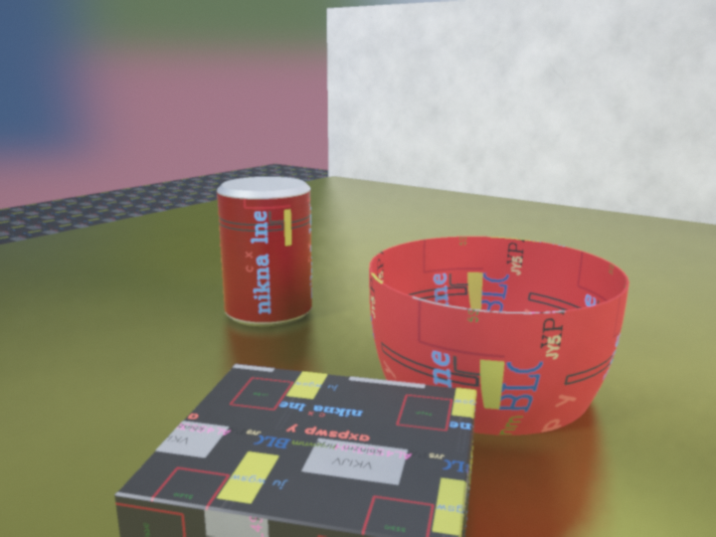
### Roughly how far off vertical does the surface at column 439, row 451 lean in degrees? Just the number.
90

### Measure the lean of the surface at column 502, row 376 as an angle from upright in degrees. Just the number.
8

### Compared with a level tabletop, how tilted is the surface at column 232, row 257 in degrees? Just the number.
90

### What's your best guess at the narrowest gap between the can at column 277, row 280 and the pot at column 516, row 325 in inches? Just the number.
4

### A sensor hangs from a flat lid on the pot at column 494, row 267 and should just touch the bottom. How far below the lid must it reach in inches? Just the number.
3

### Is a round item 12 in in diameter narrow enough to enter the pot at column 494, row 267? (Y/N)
N

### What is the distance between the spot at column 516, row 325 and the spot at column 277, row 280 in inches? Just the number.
9

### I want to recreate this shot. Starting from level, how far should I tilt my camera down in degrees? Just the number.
17

